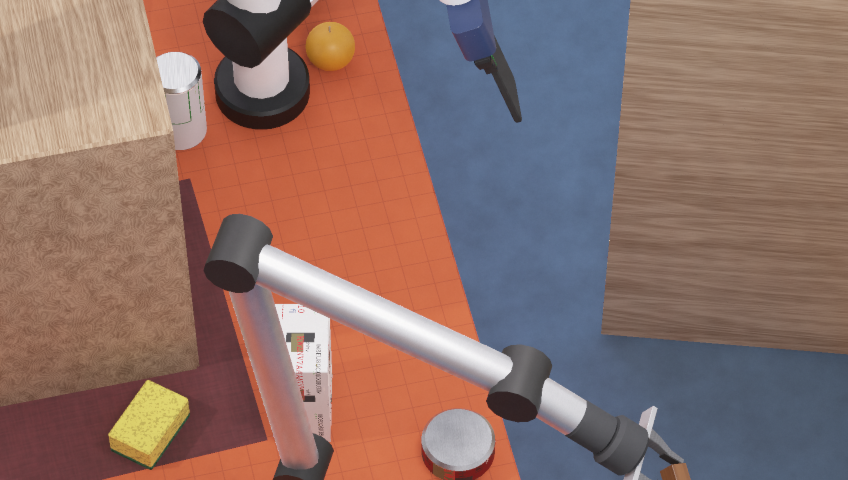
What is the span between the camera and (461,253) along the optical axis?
4497 mm

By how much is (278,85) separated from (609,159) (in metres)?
1.02

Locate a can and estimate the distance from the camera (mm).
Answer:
(458, 444), 3410 mm

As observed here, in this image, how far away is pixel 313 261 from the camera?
11.817 feet

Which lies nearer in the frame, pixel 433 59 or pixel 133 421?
pixel 133 421

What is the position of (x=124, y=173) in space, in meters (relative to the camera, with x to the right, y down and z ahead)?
(-0.320, -0.071, 3.178)

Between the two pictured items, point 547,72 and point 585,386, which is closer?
point 585,386

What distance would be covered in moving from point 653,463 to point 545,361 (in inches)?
51.70

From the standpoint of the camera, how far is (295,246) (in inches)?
142.31

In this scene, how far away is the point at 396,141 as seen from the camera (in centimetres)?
370.8

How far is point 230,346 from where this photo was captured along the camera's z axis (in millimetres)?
3530

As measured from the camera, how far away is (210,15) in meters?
3.59

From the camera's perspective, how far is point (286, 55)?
3675mm

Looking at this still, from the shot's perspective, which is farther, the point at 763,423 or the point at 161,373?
the point at 763,423

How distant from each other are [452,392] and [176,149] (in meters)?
0.49

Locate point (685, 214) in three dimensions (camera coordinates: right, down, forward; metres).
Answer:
(0.365, -0.036, 4.146)

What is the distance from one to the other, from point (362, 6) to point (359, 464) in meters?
0.69

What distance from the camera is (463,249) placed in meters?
4.50
